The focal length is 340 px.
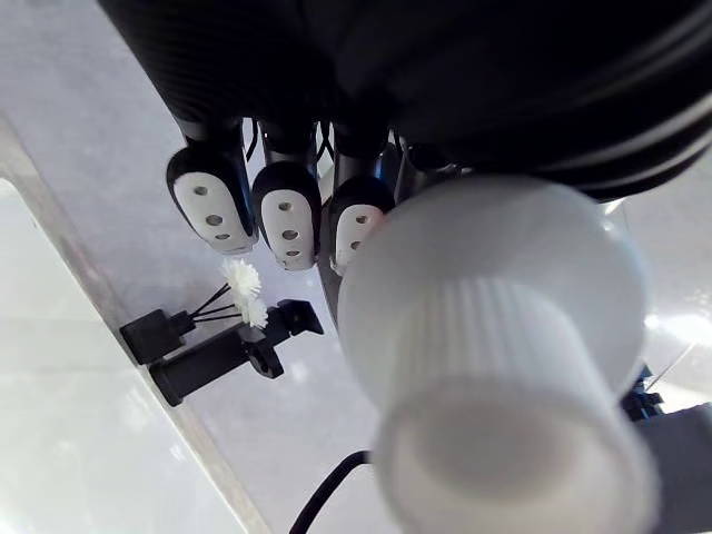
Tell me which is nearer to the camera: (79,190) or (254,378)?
(79,190)

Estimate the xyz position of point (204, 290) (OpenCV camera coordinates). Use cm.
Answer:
(-20.2, 1.8, 42.1)

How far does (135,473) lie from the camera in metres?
0.29

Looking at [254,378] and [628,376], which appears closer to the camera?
[628,376]

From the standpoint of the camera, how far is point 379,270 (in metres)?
0.07

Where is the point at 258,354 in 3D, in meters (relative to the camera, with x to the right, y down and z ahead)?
(-0.094, 0.069, 0.297)

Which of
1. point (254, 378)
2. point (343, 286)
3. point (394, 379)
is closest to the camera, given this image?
point (394, 379)

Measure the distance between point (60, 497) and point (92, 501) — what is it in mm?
23

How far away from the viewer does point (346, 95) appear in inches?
2.55

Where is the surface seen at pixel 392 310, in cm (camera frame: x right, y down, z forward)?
(0.6, 0.7, 7.0)

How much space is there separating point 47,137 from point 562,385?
0.50m

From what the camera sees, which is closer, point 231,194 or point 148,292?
point 231,194

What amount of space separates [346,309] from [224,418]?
43.2cm

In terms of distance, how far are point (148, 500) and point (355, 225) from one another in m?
0.34

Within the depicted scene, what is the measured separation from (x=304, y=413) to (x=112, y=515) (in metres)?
0.24

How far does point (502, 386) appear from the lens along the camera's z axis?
49mm

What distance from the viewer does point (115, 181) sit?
1.232 ft

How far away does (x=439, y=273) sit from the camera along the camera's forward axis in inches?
2.54

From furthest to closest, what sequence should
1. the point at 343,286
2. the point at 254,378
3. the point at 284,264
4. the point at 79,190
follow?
1. the point at 254,378
2. the point at 79,190
3. the point at 284,264
4. the point at 343,286

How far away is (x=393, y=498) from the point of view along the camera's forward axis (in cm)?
6.1

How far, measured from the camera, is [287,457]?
0.47 metres

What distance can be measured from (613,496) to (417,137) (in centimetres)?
6.5

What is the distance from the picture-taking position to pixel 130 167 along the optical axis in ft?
1.25
